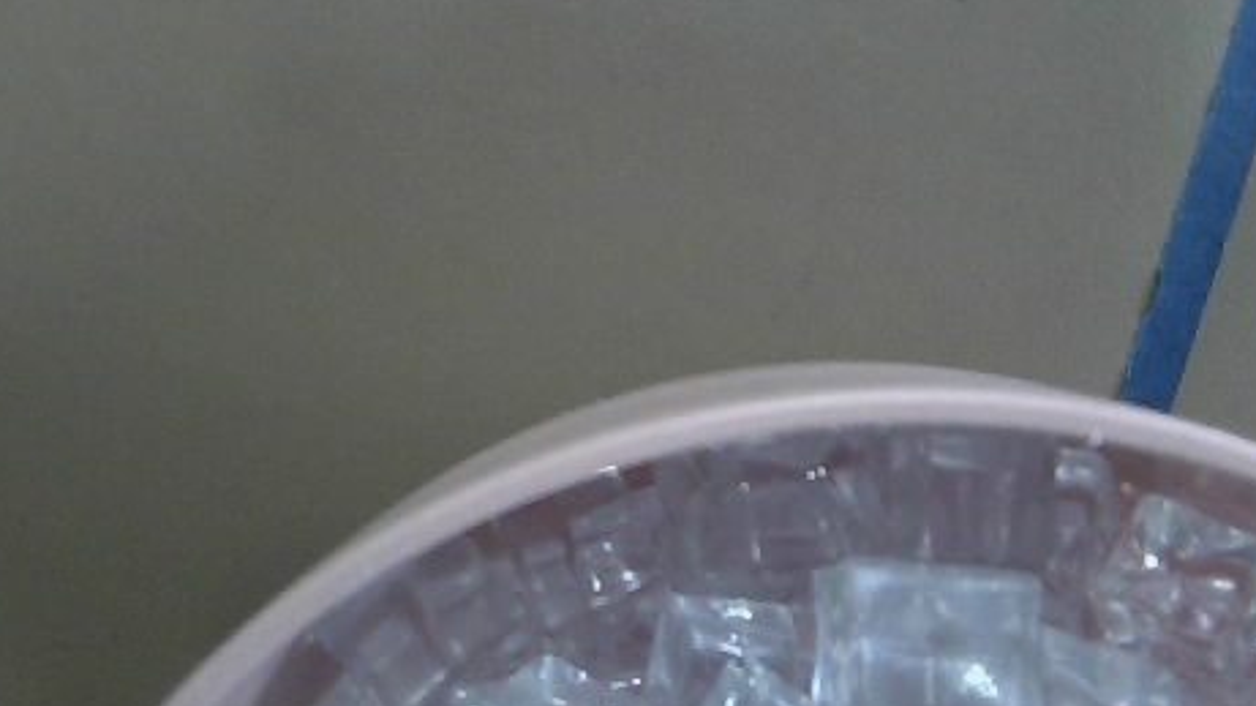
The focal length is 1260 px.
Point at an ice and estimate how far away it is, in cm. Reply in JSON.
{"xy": [927, 650], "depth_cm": 15.9}
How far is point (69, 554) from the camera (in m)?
0.23
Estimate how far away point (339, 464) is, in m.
0.23
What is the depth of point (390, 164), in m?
0.21
